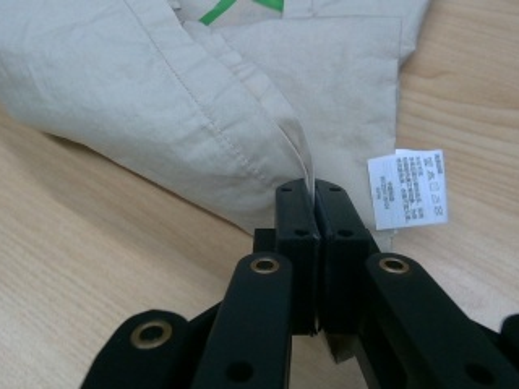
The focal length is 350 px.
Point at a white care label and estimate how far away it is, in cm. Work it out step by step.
Position in the image: (407, 174)
Edge pixels: (372, 191), (445, 183)
Size in pixels = sqrt((445 - 372)^2 + (191 - 183)^2) = 73 px
True size: about 2.6 cm
Depth = focal length * true size / size in pixels = 350 * 2.6 / 73 = 12.5 cm
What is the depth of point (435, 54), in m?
0.222
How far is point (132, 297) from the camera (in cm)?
13.9
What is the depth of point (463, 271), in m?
0.145
